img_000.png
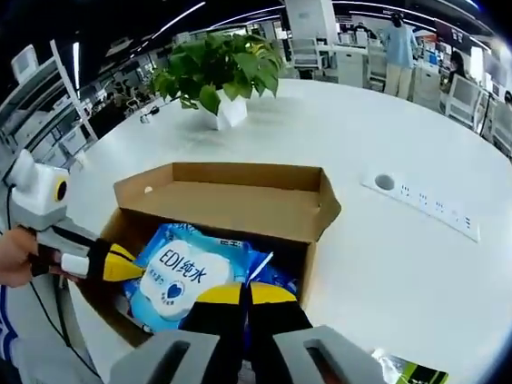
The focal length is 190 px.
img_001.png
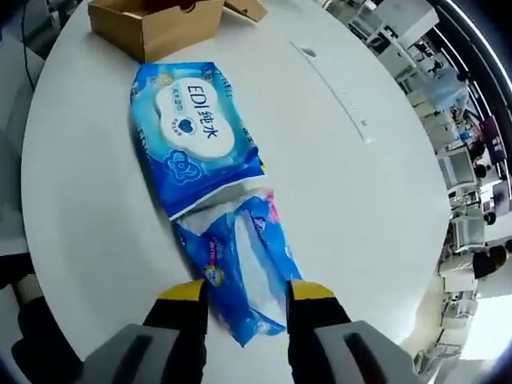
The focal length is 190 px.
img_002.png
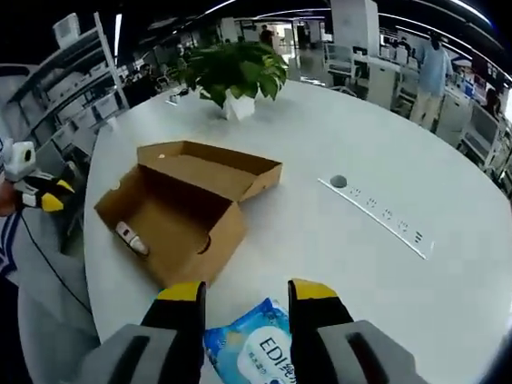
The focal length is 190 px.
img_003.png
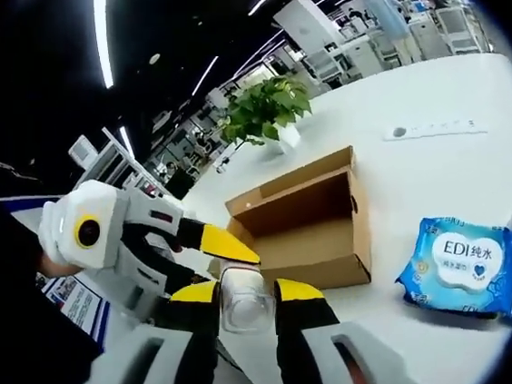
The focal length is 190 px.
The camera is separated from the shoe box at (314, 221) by 380 millimetres.
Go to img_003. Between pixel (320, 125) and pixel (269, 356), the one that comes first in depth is pixel (269, 356).
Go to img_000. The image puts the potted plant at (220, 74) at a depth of 400 millimetres.
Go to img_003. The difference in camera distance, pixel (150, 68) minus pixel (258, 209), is 2328 millimetres.
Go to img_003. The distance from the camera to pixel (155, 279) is 135 millimetres.
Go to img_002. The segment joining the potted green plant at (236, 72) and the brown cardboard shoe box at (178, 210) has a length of 433 millimetres.
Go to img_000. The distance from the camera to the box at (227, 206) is 247 millimetres.
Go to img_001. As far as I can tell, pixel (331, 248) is 235 millimetres from the camera.
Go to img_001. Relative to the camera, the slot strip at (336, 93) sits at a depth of 336 millimetres.
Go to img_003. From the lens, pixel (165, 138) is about 5220 millimetres away.
